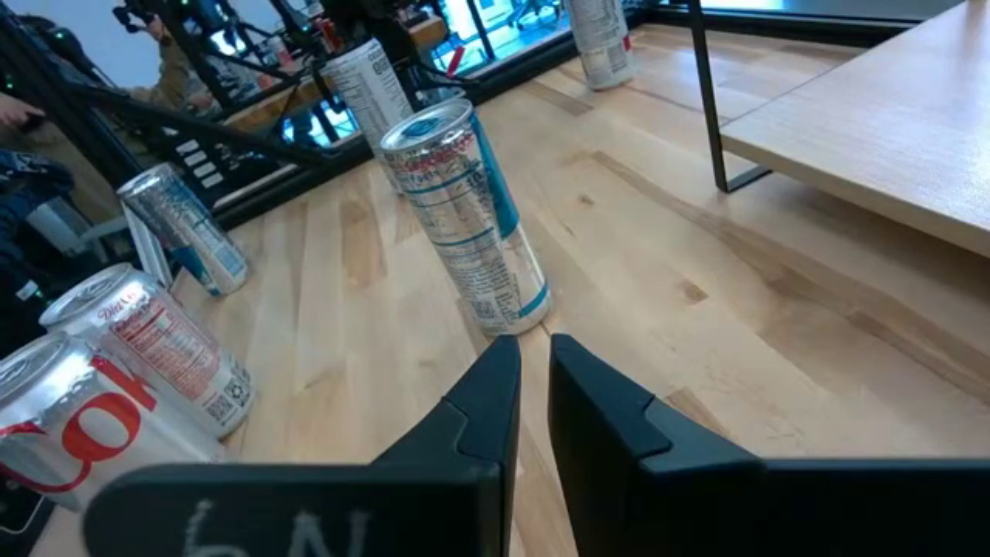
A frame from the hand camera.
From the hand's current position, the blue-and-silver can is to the left.
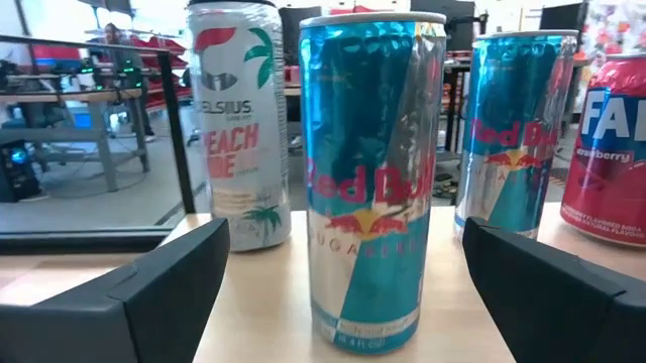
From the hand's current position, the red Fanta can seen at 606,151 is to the right.
